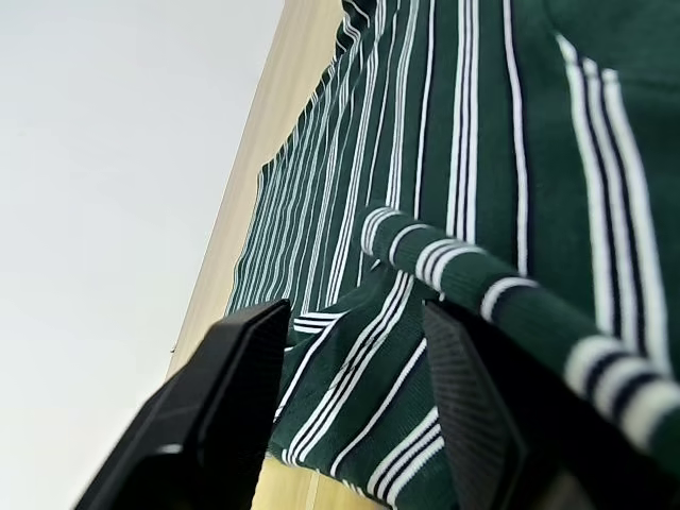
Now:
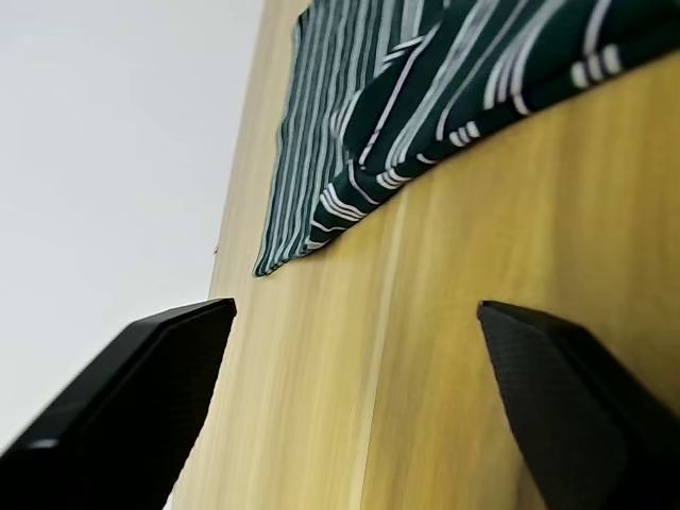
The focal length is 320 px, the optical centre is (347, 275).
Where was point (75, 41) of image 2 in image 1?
[37, 149]
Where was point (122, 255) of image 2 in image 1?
[49, 363]
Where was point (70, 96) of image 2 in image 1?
[22, 199]
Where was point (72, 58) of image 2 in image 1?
[31, 164]
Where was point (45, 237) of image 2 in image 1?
out of view
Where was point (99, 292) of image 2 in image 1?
[15, 406]
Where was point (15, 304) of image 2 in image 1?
out of view
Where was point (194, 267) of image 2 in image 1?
[132, 373]
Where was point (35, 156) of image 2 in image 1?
out of view
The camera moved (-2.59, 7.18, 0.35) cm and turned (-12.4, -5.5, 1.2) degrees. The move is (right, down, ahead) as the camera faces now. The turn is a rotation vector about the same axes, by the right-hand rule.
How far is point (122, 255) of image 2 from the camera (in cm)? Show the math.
In image 1: (49, 363)
Lens distortion: small
With the camera's turn undone = (49, 363) rotated by (12.4, 5.5, -1.2) degrees = (111, 293)
Disparity in y = 293 - 255 = 38 px
Pixels from centre = 293 - 275 = 18 px
Depth = (focal length × move down - pixels from centre × move ahead) / disparity = (320 × 7.18 - 18 × 0.35) / 38 = (2297.6 - 6.3) / 38 = 2291.3 / 38 = 60.3 cm
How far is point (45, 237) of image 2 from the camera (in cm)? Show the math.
In image 1: out of view, so can't triangulate
Depth by eye ≈ 54.2 cm
